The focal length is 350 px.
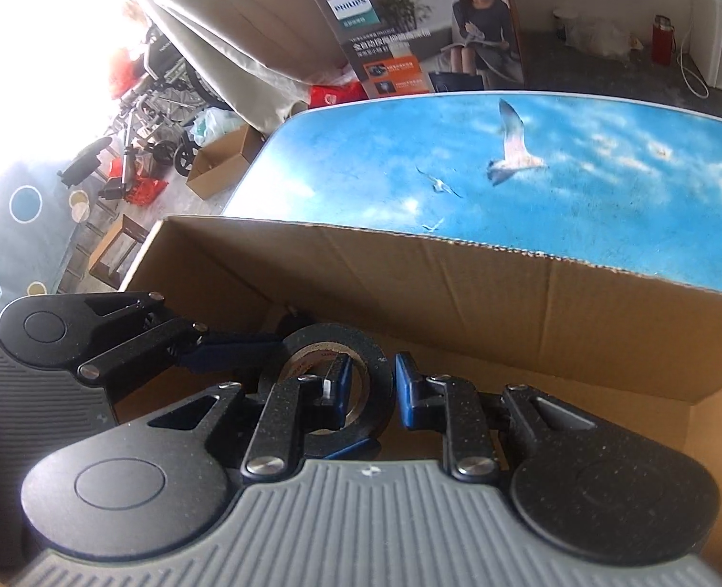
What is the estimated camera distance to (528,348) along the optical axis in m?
0.152

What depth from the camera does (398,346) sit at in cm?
22.1

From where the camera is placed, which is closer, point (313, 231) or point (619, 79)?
point (313, 231)

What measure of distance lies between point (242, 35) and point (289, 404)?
122.1 cm

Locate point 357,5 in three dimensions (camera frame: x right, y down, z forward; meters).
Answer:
(-0.014, -0.682, 0.646)

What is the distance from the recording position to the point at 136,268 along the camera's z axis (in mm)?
184

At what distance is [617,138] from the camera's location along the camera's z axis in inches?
8.47

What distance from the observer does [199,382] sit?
23.4cm

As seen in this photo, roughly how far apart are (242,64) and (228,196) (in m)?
0.514

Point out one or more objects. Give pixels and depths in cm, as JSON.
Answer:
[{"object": "black tape roll", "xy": [376, 371], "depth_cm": 14.1}, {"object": "open brown cardboard box", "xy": [461, 282], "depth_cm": 12.3}]

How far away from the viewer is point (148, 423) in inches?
2.60

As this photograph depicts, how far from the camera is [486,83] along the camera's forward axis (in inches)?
30.20

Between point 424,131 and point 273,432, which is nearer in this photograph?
point 273,432

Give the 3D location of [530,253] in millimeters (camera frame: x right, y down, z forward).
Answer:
(48, -11, 92)

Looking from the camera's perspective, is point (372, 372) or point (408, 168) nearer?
point (372, 372)

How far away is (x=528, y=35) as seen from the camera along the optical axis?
3.394 feet

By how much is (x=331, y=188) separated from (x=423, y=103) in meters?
0.133

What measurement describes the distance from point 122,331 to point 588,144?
1.080ft
